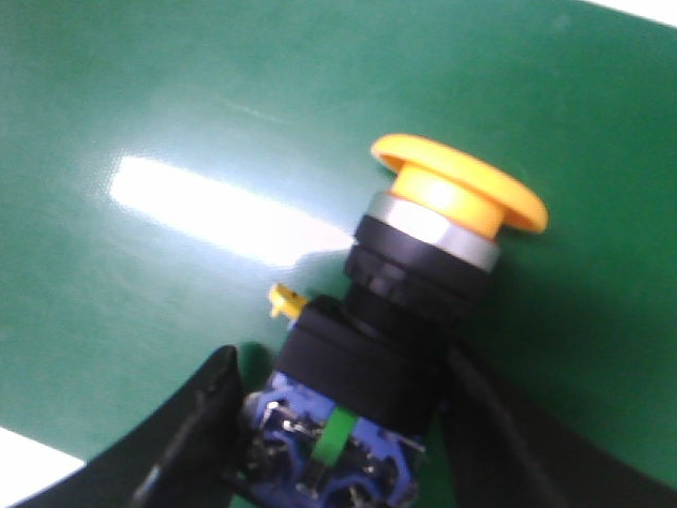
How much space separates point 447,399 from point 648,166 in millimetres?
74

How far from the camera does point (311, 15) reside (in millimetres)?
134

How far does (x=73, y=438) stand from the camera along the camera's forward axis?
0.443 ft

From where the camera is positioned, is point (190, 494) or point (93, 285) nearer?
point (190, 494)

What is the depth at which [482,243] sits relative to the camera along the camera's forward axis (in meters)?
0.09

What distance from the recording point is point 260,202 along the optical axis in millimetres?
133

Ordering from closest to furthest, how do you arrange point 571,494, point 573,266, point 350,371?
point 571,494 < point 350,371 < point 573,266

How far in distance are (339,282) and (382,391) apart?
0.149 feet

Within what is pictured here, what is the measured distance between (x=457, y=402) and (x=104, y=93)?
11.4 cm

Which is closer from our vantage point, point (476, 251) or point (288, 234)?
point (476, 251)

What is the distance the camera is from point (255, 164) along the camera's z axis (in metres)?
0.13

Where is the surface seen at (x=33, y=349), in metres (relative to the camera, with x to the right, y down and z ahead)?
(-0.078, 0.024, 0.136)

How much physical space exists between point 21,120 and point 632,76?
15.4 centimetres

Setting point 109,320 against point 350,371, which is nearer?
point 350,371

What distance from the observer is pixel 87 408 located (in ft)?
0.44

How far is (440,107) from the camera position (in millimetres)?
130

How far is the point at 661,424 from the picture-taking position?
0.407 ft

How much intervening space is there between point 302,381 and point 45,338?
8.2cm

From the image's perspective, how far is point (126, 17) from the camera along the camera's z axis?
13.7cm

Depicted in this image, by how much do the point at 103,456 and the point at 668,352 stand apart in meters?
0.12

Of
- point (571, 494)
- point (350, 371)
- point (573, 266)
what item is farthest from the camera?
point (573, 266)

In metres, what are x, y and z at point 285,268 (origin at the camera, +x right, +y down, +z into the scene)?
(-0.013, 0.004, 0.132)

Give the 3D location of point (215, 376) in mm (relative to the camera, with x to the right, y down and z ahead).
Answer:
(-22, 22, 97)
